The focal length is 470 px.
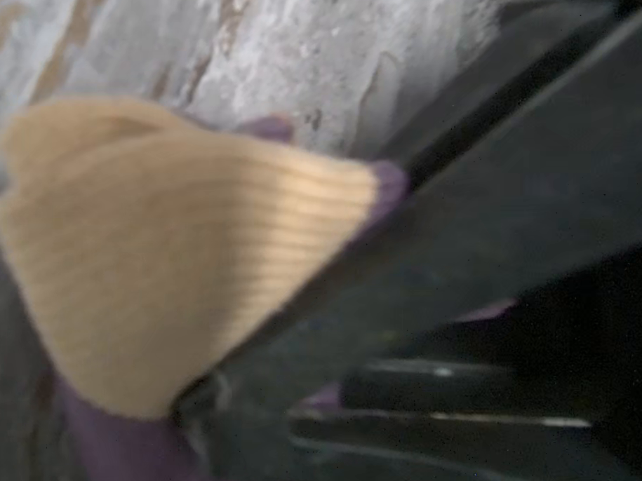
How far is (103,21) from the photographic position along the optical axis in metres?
0.07

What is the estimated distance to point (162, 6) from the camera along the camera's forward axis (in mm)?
75

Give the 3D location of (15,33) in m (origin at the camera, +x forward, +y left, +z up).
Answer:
(0.059, 0.043, 0.028)

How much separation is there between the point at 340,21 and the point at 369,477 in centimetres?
8.6

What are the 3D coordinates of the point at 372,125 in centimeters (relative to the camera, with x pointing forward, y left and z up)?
(12.4, -1.1, 2.7)

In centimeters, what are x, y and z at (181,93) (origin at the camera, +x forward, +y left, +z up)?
(8.1, 2.5, 2.5)

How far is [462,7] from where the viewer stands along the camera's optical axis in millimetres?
143

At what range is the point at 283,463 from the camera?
0.07m

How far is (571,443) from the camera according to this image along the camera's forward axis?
71 mm

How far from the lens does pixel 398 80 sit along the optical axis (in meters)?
0.13

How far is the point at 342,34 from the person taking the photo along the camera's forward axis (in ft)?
0.36

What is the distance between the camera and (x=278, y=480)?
69 mm

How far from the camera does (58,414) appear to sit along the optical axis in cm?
7.6
